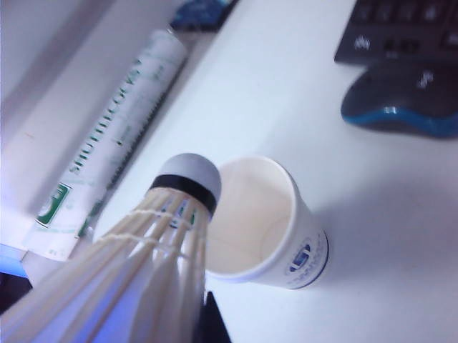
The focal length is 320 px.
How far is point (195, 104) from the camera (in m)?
0.419
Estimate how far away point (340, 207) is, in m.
0.251
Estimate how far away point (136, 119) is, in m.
0.527
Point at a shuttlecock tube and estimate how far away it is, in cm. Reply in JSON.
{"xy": [114, 136], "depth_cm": 50.8}
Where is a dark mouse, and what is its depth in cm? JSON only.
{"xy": [401, 101], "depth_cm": 22.5}
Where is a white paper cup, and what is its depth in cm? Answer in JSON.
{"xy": [268, 224], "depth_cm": 24.7}
